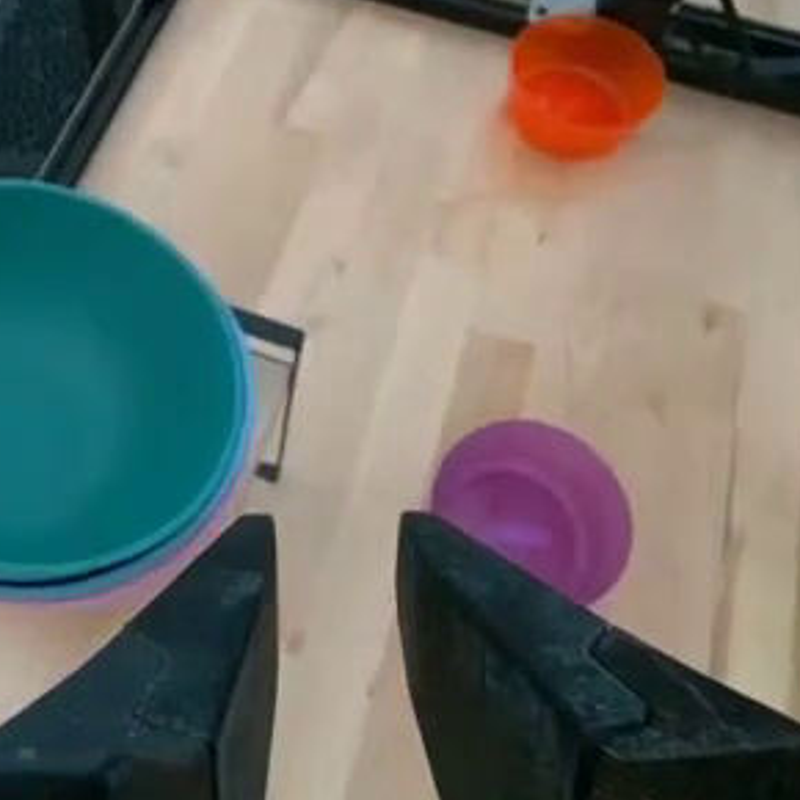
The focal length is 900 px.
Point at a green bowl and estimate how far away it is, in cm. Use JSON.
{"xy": [23, 398], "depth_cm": 33.4}
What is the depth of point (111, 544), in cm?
30.4
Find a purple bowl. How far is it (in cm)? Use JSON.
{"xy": [525, 489], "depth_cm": 56.6}
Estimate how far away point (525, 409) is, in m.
0.592
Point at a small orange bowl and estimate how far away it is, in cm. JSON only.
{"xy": [586, 67], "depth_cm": 71.3}
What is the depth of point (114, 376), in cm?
34.5
